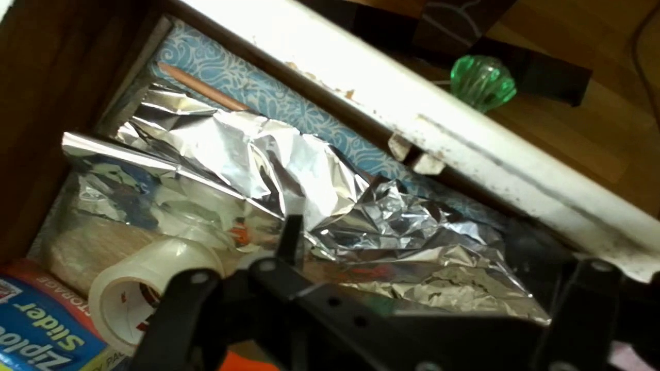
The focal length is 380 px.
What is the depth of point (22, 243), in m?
0.254
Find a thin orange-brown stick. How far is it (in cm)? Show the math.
Location: (203, 87)
Endpoints: (156, 63), (243, 110)
Apparent size = √((243 - 156)² + (110 - 63)²) = 99 px
Actual size ≈ 6.4 cm
Depth = focal length · actual size / apparent size = 380 · 6.4 / 99 = 24.6 cm
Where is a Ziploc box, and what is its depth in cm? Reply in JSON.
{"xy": [47, 325], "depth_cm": 22.5}
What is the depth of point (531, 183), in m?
0.147
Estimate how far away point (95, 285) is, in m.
0.204
